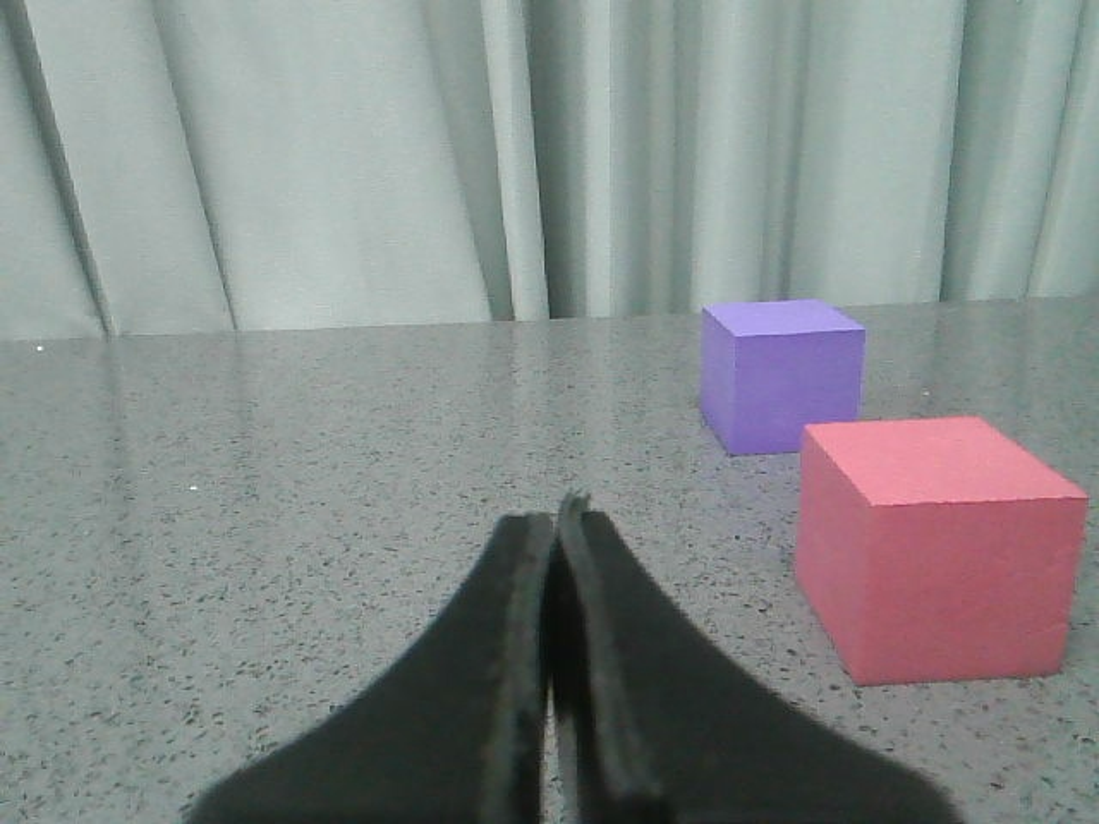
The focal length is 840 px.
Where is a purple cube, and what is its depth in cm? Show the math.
Position in the image: (783, 359)
Opposite edges: (701, 376), (861, 376)
Apparent size = 861 − 701 = 160 px
True size ≈ 8.0 cm
Distance = focal length × true size / apparent size = 840 × 8.0 / 160 = 42.0 cm
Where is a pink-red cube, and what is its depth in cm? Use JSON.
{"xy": [940, 536], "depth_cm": 23.1}
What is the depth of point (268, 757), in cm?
6.0
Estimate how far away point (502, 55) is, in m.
0.57
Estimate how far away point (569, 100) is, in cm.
60.6
